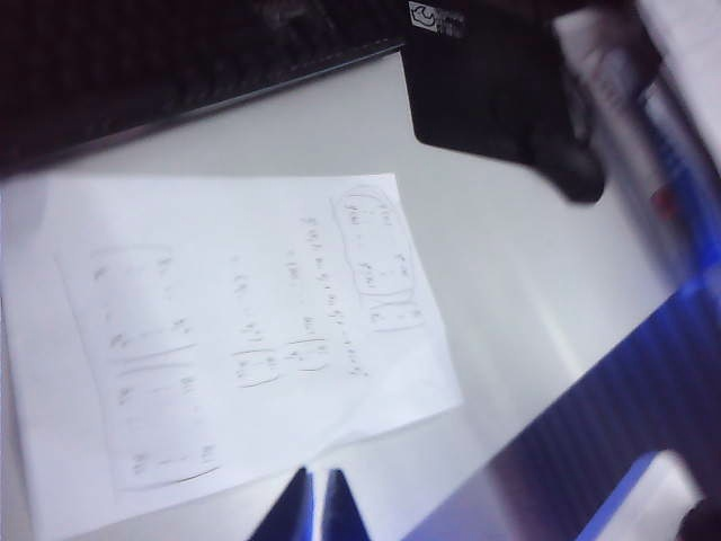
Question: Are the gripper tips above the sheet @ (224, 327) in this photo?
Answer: no

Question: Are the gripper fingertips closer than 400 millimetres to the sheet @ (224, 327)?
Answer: yes

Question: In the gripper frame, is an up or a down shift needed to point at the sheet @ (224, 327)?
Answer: down

